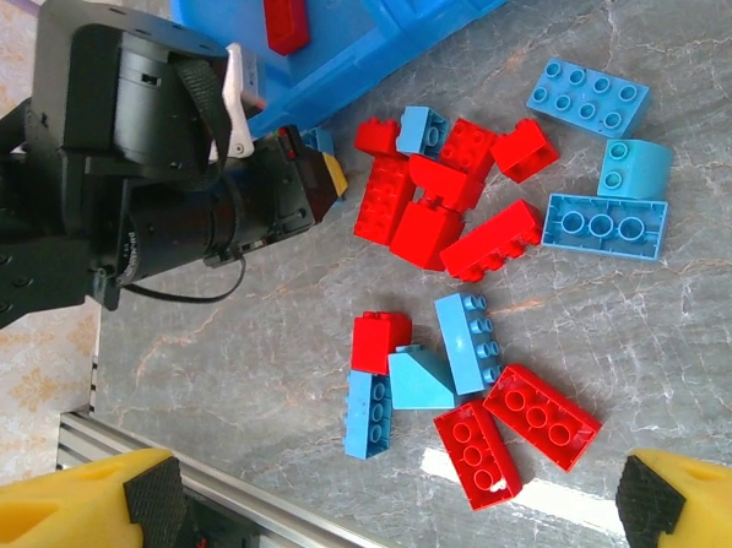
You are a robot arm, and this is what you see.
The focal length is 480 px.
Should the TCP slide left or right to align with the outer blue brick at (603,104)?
right
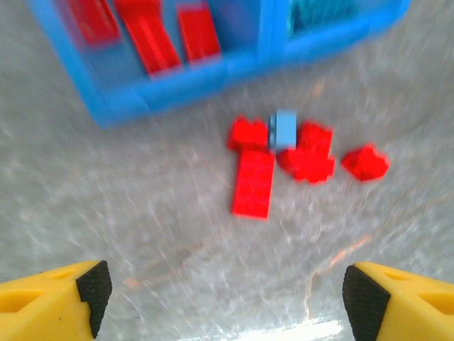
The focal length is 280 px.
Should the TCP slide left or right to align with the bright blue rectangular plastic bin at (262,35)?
right
